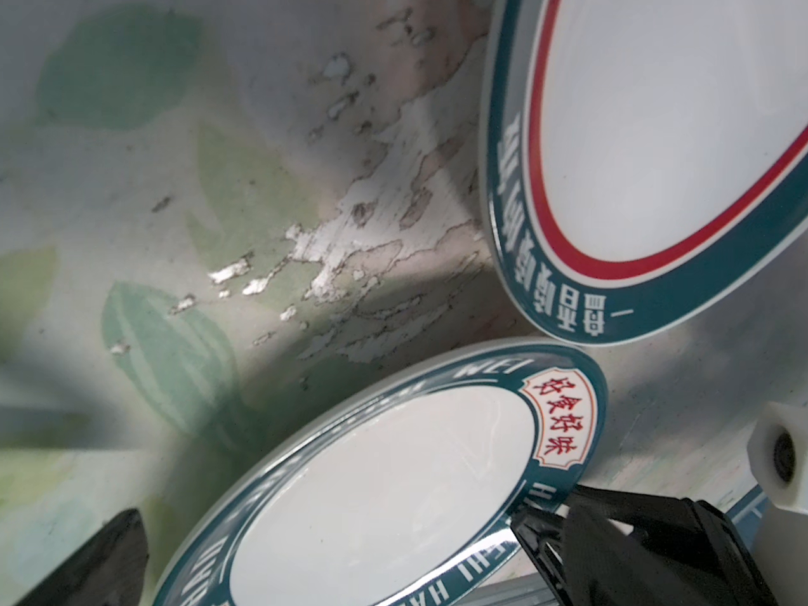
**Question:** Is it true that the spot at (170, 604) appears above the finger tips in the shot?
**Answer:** no

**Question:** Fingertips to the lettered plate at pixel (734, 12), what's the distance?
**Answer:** around 0.153 meters

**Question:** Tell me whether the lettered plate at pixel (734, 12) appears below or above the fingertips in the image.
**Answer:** above

